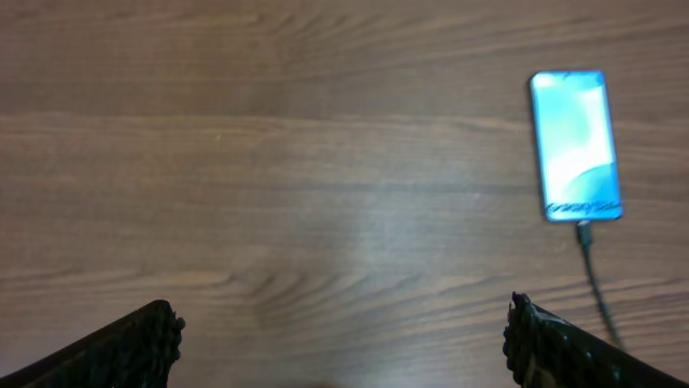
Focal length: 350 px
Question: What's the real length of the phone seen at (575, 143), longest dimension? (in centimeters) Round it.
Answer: 16

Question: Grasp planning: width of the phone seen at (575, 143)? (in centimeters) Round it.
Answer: 8

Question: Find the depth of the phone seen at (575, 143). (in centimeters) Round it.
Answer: 36

